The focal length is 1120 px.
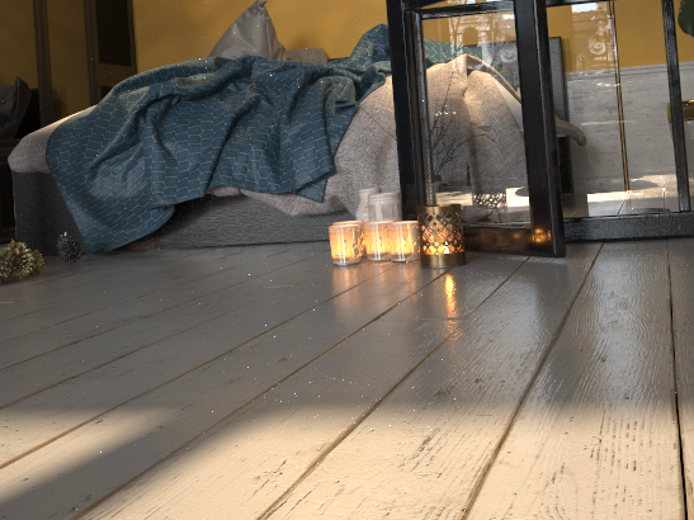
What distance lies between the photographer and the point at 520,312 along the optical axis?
1.83 m

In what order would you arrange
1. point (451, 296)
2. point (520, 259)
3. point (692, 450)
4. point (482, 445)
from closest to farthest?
point (692, 450)
point (482, 445)
point (451, 296)
point (520, 259)

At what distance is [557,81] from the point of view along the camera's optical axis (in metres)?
2.90

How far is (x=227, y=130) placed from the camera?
3625mm

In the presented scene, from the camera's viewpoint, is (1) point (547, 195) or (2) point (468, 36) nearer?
(1) point (547, 195)

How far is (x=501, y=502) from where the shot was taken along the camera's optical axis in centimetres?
89

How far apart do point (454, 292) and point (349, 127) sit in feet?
4.64

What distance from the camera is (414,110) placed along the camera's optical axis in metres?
2.97

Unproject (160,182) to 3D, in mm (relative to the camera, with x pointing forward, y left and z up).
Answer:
(3596, 597, 250)

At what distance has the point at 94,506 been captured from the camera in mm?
975

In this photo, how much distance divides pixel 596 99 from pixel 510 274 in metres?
0.74

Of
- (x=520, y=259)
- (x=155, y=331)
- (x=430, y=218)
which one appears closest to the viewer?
(x=155, y=331)

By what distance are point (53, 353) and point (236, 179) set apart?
70.7 inches

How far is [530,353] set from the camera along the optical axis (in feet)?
4.86

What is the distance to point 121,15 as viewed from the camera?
5.90m

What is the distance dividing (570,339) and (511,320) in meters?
0.20

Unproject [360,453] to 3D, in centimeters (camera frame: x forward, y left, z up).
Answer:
(106, -1, -18)

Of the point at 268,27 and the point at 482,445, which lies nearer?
the point at 482,445

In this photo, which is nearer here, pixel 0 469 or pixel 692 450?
pixel 692 450

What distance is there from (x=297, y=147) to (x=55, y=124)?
1015mm

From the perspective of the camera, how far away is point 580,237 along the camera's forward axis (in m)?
2.92

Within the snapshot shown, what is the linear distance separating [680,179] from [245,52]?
2555 mm

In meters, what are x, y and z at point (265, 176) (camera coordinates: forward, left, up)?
(3.52, 0.25, 0.26)
